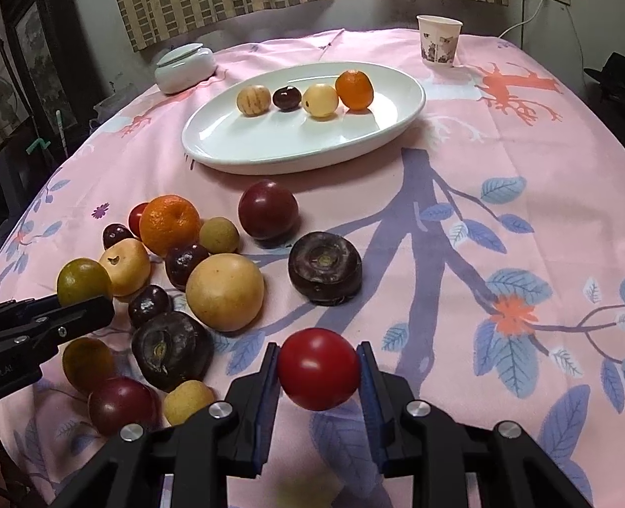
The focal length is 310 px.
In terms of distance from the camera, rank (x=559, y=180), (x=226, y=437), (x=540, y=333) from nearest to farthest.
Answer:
(x=226, y=437), (x=540, y=333), (x=559, y=180)

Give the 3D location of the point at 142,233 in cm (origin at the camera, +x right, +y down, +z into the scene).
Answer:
(-12.6, -1.7, 20.2)

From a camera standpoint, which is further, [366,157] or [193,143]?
[193,143]

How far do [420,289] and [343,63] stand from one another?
1.110ft

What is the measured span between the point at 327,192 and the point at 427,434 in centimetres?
19.6

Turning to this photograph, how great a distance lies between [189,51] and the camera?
1.631 ft

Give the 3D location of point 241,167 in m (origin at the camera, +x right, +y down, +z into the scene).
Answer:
(-0.055, -0.068, 0.230)

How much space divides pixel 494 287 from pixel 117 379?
0.712 feet

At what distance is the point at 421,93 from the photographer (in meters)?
0.260

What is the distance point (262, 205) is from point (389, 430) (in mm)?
155

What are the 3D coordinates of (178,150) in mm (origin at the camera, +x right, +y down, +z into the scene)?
(-164, -129, 336)

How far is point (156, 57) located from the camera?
1.137 m

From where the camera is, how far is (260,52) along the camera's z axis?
1.994 ft

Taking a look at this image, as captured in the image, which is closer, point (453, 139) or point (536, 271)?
point (536, 271)

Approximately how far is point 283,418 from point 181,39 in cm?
154.1

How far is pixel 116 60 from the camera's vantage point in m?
1.149

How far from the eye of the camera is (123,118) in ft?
1.696

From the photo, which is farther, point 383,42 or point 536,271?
point 383,42

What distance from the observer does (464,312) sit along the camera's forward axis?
0.148 m

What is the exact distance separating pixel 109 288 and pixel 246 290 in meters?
0.091

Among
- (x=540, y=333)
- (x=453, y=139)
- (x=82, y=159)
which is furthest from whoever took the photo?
(x=82, y=159)

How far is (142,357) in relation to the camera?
147 mm

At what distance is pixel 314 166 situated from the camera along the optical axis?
9.02 inches
